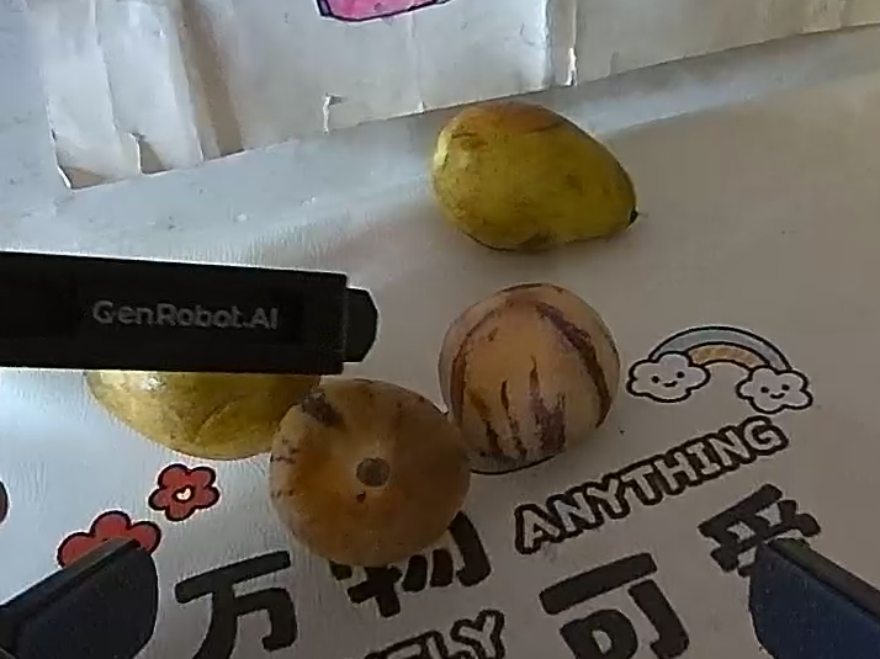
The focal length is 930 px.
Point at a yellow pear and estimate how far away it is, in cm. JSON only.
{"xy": [520, 180], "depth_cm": 30.2}
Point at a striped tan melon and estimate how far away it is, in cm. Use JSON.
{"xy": [528, 368], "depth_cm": 24.1}
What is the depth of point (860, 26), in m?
0.40
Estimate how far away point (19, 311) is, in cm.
14.8
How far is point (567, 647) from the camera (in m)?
0.22
